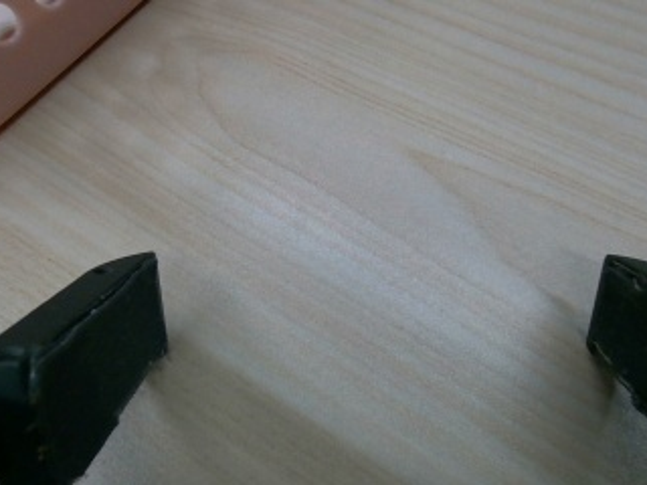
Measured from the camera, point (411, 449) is 0.109 m away.
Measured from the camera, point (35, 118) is 0.161 m away.
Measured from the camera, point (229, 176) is 0.144 m away.
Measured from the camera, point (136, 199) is 0.144 m away.
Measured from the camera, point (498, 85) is 0.150 m away.
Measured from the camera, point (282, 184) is 0.141 m away.
